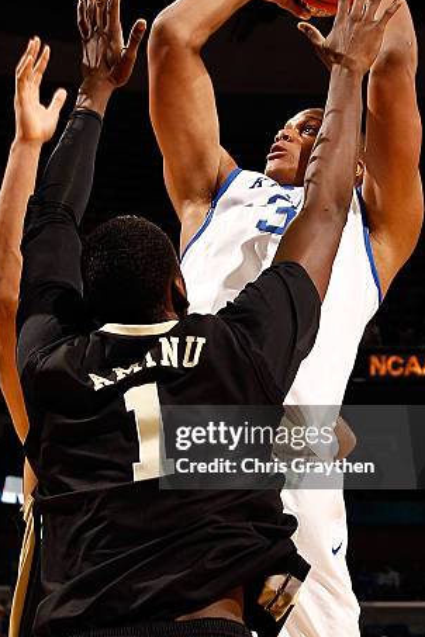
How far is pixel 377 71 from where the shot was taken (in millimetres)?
3462

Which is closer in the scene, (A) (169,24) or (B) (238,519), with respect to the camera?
(B) (238,519)

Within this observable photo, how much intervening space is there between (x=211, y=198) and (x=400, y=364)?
41.4 feet

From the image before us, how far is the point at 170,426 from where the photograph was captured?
205 centimetres

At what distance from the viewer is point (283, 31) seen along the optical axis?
66.6 feet

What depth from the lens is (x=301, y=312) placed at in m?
2.10

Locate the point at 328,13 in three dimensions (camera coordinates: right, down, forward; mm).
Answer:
(358, -941, 3824)

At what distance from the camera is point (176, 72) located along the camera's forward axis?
11.2ft

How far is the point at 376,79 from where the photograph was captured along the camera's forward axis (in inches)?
136

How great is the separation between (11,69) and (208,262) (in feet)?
55.0

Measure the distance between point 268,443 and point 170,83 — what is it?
1.56 metres

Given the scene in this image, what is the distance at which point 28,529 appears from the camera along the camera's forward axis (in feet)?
9.98

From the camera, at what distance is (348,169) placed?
90.9 inches

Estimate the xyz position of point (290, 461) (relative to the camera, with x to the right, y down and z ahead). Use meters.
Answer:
(0.19, 0.36, 3.10)

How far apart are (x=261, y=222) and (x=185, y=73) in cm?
46

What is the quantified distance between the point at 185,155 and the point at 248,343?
1598mm

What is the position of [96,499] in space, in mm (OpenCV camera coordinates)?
(-187, 293, 2013)

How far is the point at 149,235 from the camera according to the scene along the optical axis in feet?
7.19

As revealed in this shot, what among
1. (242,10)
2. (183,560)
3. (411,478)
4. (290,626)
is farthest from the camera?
(242,10)

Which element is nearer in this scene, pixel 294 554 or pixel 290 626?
pixel 294 554

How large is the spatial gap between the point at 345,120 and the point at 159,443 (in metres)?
0.73

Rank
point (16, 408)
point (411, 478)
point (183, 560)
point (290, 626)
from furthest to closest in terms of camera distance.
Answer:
point (411, 478)
point (16, 408)
point (290, 626)
point (183, 560)
